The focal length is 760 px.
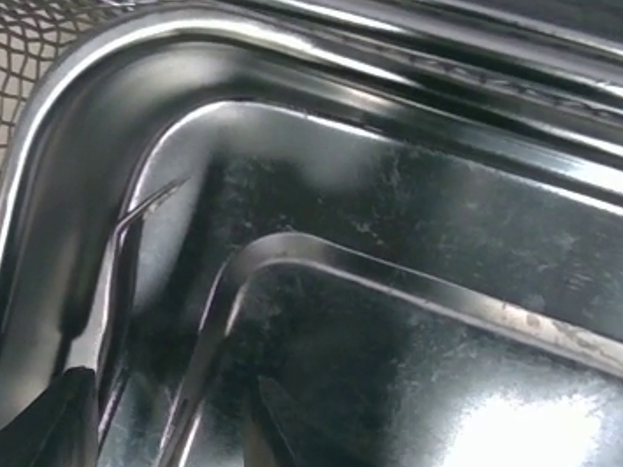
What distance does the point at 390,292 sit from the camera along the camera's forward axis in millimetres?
154

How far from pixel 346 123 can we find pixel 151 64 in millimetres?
39

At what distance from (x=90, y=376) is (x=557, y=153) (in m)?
0.095

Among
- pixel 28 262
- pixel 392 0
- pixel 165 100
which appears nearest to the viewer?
pixel 392 0

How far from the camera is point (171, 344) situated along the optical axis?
159 millimetres

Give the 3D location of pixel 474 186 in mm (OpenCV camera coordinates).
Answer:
(30, -8, 151)

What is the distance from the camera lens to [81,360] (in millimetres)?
155

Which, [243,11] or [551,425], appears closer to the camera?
[243,11]

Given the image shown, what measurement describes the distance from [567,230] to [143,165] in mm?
82

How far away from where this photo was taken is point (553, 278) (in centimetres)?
15.2

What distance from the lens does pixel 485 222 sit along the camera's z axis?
0.496 feet

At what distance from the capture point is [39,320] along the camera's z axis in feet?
0.464

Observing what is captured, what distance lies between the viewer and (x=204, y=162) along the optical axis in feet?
0.504

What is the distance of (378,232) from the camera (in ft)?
0.502

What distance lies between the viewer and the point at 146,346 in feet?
0.523

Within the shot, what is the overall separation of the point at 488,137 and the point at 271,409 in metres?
0.068

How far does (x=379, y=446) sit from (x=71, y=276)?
73 millimetres

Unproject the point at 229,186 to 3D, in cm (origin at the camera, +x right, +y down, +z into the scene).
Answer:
(-1.7, -0.9, 15.4)

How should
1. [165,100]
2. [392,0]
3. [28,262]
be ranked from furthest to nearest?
[165,100]
[28,262]
[392,0]

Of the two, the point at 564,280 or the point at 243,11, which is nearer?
the point at 243,11

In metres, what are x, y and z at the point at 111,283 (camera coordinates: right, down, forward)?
(-0.042, 0.010, 0.156)

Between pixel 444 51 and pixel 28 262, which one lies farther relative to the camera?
pixel 28 262

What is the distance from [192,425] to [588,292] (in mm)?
83
